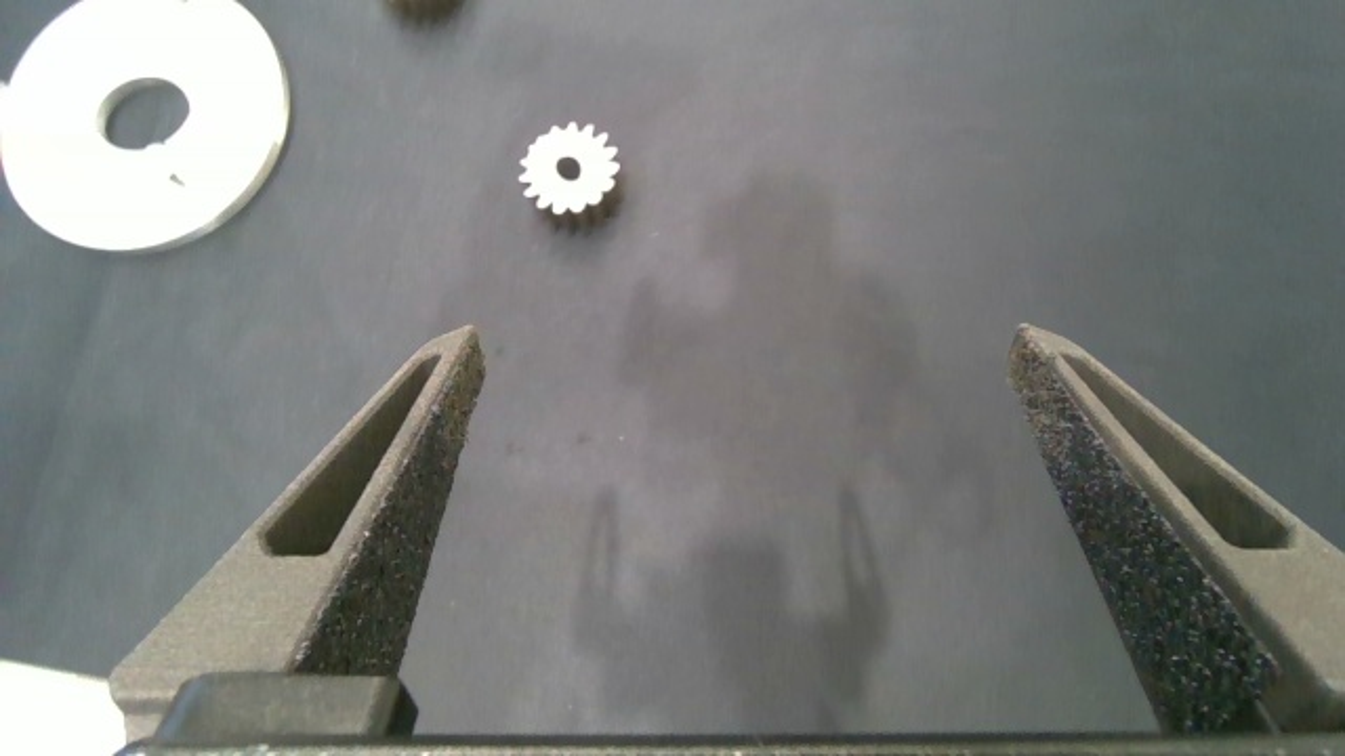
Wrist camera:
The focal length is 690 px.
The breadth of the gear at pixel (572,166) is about 4cm.
